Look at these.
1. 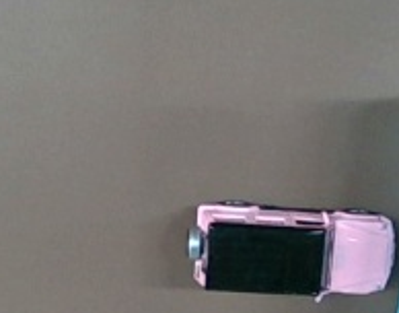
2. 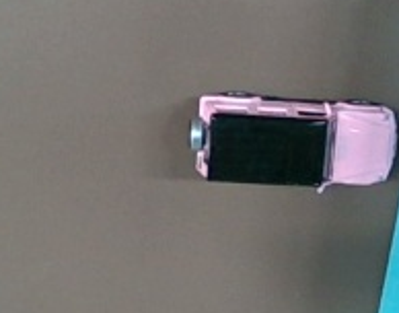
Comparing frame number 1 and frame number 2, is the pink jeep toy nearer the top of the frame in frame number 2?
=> yes
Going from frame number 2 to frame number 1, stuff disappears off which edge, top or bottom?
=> bottom
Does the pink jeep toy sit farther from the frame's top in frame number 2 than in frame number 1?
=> no
